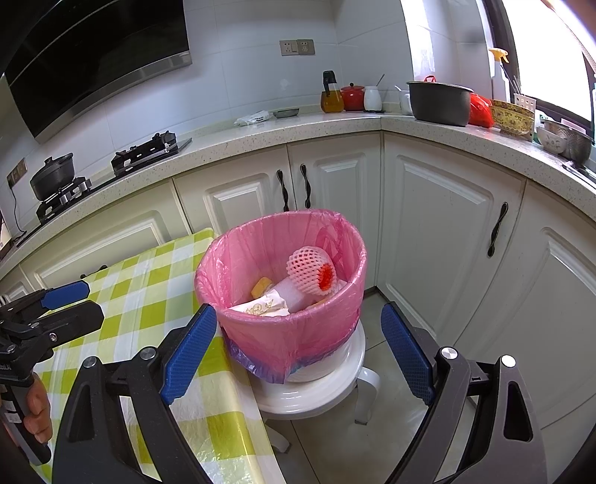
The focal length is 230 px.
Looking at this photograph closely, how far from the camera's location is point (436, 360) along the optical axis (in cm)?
6.8

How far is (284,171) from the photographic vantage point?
571 mm

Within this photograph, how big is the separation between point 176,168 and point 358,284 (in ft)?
1.467

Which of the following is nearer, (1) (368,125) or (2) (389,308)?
(2) (389,308)

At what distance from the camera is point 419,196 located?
558 millimetres

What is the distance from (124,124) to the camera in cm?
72.0

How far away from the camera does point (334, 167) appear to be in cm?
61.8

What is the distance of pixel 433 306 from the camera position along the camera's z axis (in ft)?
2.057

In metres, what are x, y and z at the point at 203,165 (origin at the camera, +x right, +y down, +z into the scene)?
(-0.226, -0.192, 0.487)

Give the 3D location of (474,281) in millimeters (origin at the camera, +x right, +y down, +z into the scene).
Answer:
(432, 87, 440)

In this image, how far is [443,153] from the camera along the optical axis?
0.419 metres

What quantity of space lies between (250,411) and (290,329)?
0.451 ft

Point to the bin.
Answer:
[283,298]

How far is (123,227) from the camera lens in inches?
18.78

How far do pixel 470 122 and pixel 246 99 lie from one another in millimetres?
922

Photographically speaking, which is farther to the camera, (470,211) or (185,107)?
(185,107)

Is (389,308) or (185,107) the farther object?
(185,107)

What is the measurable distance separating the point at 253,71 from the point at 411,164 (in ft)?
2.730

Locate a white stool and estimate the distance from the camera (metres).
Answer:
(317, 391), 0.337 metres
